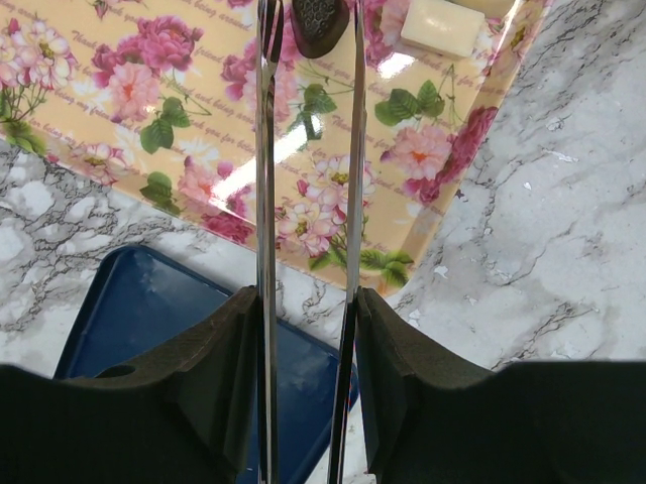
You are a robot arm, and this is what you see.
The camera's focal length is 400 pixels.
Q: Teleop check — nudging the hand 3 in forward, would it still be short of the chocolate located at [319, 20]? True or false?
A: True.
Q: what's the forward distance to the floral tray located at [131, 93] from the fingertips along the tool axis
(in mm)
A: Approximately 134 mm.
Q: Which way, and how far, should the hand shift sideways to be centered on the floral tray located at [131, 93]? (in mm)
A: 106 mm to the left, more or less.
